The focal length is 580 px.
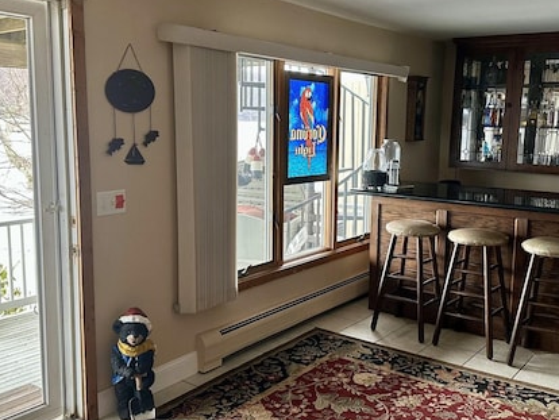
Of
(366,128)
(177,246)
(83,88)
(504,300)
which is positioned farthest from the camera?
(366,128)

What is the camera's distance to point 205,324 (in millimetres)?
3467

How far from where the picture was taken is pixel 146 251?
3078 millimetres

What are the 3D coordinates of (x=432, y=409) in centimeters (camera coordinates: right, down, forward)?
(80, 104, 300)

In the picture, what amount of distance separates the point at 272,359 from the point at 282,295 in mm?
549

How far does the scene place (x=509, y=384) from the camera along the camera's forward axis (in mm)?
3296

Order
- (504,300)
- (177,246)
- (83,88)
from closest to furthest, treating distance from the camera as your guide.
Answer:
(83,88), (177,246), (504,300)

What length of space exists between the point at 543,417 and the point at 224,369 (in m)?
1.78

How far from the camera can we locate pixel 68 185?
272 centimetres

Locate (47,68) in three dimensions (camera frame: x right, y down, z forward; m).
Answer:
(-1.04, -0.64, 2.63)

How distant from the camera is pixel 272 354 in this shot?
12.2ft

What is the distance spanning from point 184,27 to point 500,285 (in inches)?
103

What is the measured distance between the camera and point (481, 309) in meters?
4.06

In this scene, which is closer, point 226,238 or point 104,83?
point 104,83

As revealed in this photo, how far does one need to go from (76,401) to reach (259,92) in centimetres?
213

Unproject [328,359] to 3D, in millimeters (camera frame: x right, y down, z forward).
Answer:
(312, 943, 3633)

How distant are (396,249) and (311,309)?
0.82 meters

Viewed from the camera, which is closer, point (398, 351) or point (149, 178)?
point (149, 178)

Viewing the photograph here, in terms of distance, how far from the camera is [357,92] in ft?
15.7

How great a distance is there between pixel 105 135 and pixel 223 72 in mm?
772

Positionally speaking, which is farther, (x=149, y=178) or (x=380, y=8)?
(x=380, y=8)

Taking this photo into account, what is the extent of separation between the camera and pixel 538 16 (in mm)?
4125

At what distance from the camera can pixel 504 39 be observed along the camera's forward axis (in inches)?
198
